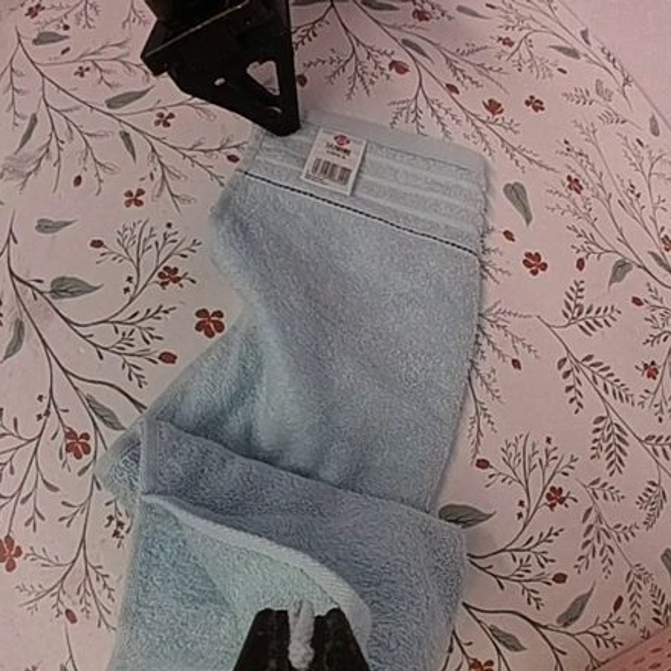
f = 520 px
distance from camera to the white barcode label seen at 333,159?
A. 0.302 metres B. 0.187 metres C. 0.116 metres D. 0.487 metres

A. 0.302 metres

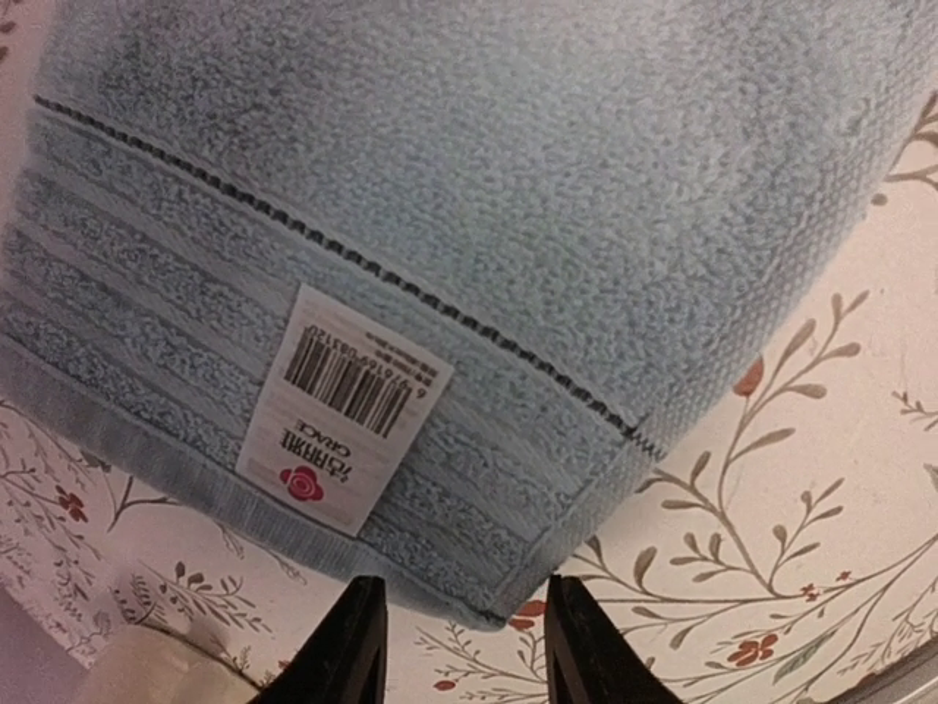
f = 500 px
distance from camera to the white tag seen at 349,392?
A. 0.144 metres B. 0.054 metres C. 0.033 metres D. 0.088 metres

D. 0.088 metres

